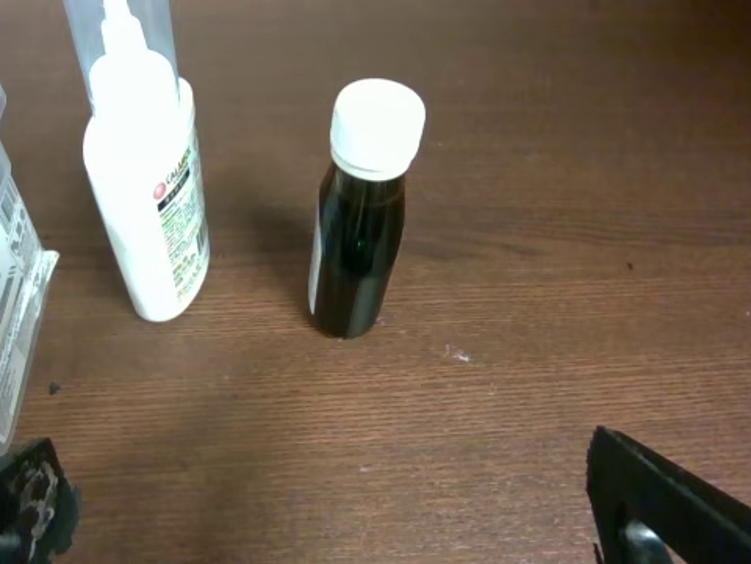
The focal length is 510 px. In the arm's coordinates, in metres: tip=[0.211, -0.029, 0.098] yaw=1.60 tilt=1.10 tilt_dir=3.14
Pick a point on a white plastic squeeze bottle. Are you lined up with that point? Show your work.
White plastic squeeze bottle: at (140, 146)
Going straight down, the gripper lands: below the image
Offset right in the image: about -0.054 m
Offset up in the image: about 0.107 m
Image right, in the arm's axes = (cos(yaw), sin(yaw)) = (cos(1.60), sin(1.60)) = (-0.029, 1.000)
Image up, in the arm's axes = (-sin(yaw), cos(yaw)) = (-1.000, -0.029)
Move = offset right * image right + offset up * image up = -0.054 * (-0.029, 1.000) + 0.107 * (-1.000, -0.029) = (-0.105, -0.057) m
Target = tip + move = (0.211, -0.029) + (-0.105, -0.057) = (0.106, -0.086) m
Distance to move = sqrt((-0.105)^2 + (-0.057)^2) = 0.119 m
Lined up (within 0.02 m)? 0.119 >= 0.02, so no
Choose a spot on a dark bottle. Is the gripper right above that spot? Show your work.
Dark bottle: at (379, 116)
Going straight down, the gripper lands: below the image
Offset right in the image: about 0.023 m
Offset up in the image: about 0.110 m
Image right, in the arm's axes = (cos(yaw), sin(yaw)) = (cos(1.60), sin(1.60)) = (-0.029, 1.000)
Image up, in the arm's axes = (-sin(yaw), cos(yaw)) = (-1.000, -0.029)
Move = offset right * image right + offset up * image up = 0.023 * (-0.029, 1.000) + 0.110 * (-1.000, -0.029) = (-0.111, 0.020) m
Target = tip + move = (0.211, -0.029) + (-0.111, 0.020) = (0.100, -0.009) m
Distance to move = sqrt((-0.111)^2 + 0.020^2) = 0.113 m
Lined up (within 0.02 m)? 0.113 >= 0.02, so no
